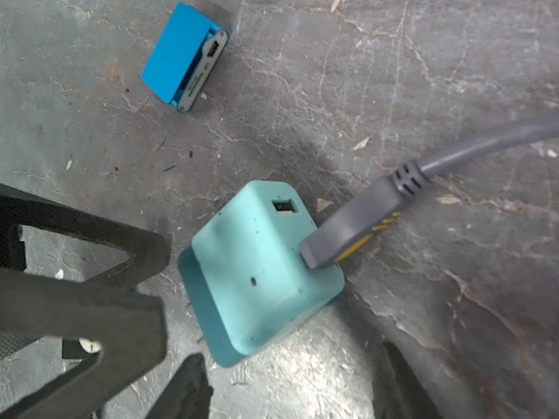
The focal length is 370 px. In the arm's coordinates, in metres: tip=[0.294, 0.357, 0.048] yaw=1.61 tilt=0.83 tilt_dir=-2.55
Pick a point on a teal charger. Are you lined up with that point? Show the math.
Teal charger: at (253, 289)
Spot straight below the gripper: (341, 352)
Error right in the image ≈ -0.014 m
Error up in the image ≈ 0.022 m
Image right, in the arm's axes = (cos(yaw), sin(yaw)) = (cos(1.61), sin(1.61)) = (-0.039, 0.999)
Image up, in the arm's axes = (-sin(yaw), cos(yaw)) = (-0.999, -0.039)
Move = error right × image right + error up × image up = -0.014 × (-0.039, 0.999) + 0.022 × (-0.999, -0.039) = (-0.021, -0.015) m
New position = tip + move = (0.294, 0.357) + (-0.021, -0.015) = (0.273, 0.342) m
Length of the move = √((-0.021)² + (-0.015)²) = 0.026 m
Lined up (within 0.02 m)? 0.026 ≥ 0.02, so no
